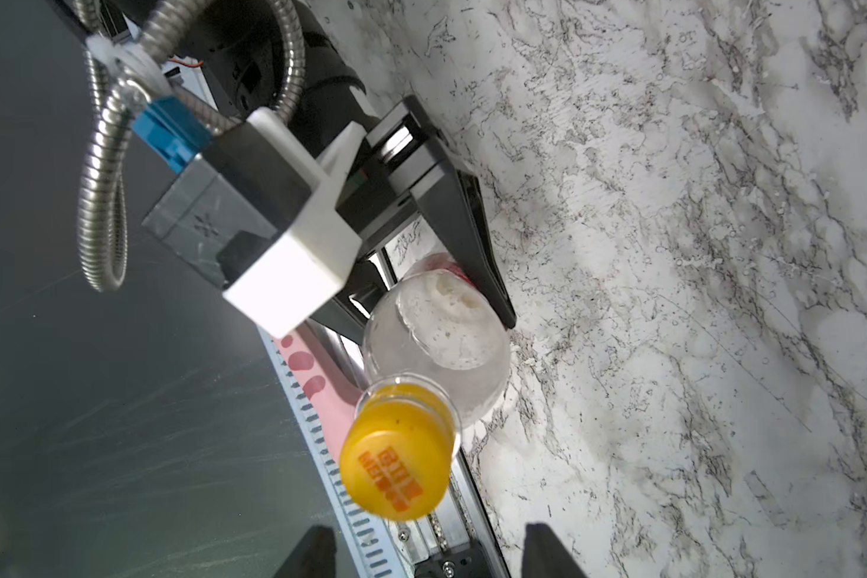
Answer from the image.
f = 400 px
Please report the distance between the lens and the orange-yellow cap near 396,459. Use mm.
roughly 95mm

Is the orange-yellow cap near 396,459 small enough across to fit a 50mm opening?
yes

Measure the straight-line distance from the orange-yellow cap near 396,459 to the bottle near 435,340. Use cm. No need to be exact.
roughly 6cm

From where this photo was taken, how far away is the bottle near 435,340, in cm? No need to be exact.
roughly 15cm

